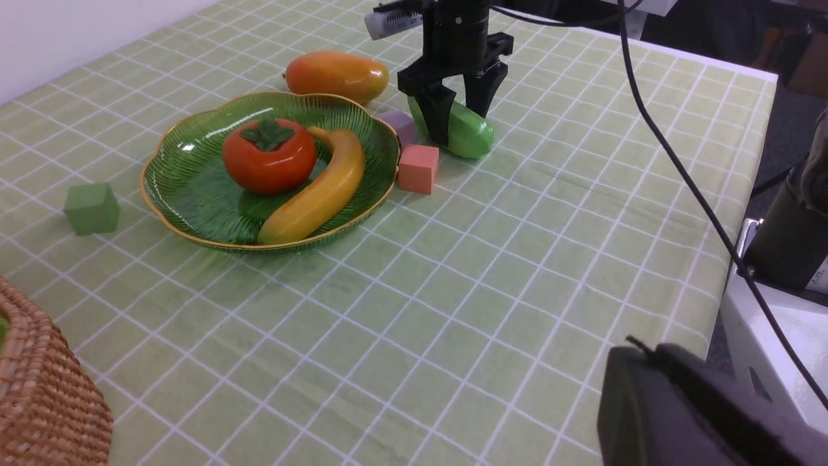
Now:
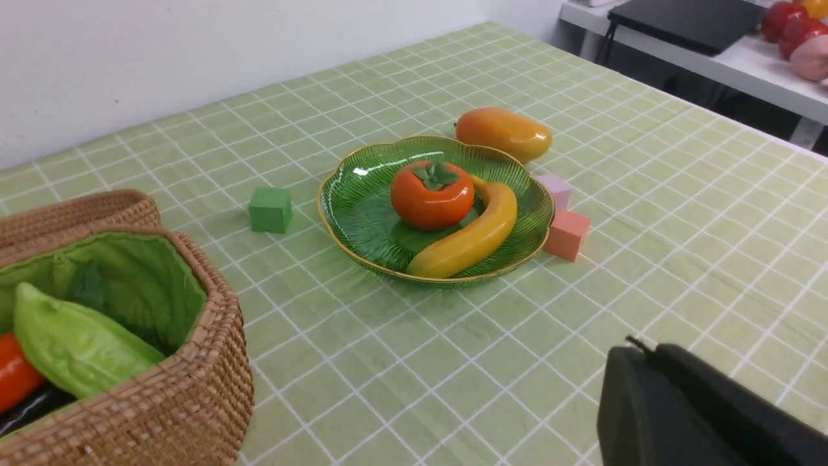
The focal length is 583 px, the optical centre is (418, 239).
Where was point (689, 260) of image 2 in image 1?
[538, 168]
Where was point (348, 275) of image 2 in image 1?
[196, 260]
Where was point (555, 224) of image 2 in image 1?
[403, 160]
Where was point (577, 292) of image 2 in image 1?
[438, 224]
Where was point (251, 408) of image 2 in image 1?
[109, 425]
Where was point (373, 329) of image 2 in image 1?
[233, 310]
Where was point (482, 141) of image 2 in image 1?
[315, 88]
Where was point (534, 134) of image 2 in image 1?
[369, 72]
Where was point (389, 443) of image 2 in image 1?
[268, 422]
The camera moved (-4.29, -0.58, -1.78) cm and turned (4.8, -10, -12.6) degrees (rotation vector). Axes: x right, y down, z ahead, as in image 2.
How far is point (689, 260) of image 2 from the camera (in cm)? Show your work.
In image 1: (538, 168)
Lens distortion: small
With the camera's turn undone = (538, 168) rotated by (-4.8, 10, 12.6) degrees = (656, 255)
Shift in x = 656 - 689 = -33 px
Pixels from centre = 656 - 418 = 238 px
Depth = (focal length * move right - pixels from centre * move ahead) / shift = (583 * (-4.29) - 238 * (-1.78)) / (-33) = (-2501.07 - (-423.64)) / (-33) = -2077.43 / (-33) = 63.0 cm
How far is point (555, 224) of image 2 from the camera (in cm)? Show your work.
In image 1: (403, 160)
Lens distortion: small
With the camera's turn undone = (403, 160) rotated by (-4.8, 10, 12.6) degrees = (517, 218)
Shift in x = 517 - 555 = -38 px
Pixels from centre = 517 - 418 = 99 px
Depth = (focal length * move right - pixels from centre * move ahead) / shift = (583 * (-4.29) - 99 * (-1.78)) / (-38) = (-2501.07 - (-176.22)) / (-38) = -2324.85 / (-38) = 61.2 cm
